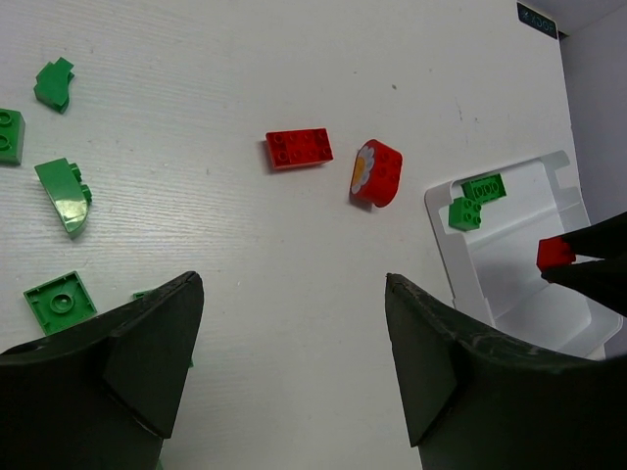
Input: In a depth map from this camera where larger values mean farther, would the small green lego at (x=464, y=211) have a smaller value than the green brick at (x=16, y=131)?
Output: no
Input: If the arm picks up the small green lego at (x=464, y=211) and sets it down on the green brick at (x=16, y=131), is its sideways motion in the image leftward?
Output: yes
Input: If a background remover erased everything farther away than the nearer of the green brick at (x=16, y=131) and the small green lego at (x=464, y=211), would the green brick at (x=16, y=131) be erased?
Output: no
Input: Shove the green brick at (x=16, y=131) away from the small green lego at (x=464, y=211): does it go right or left in this picture?
Output: left
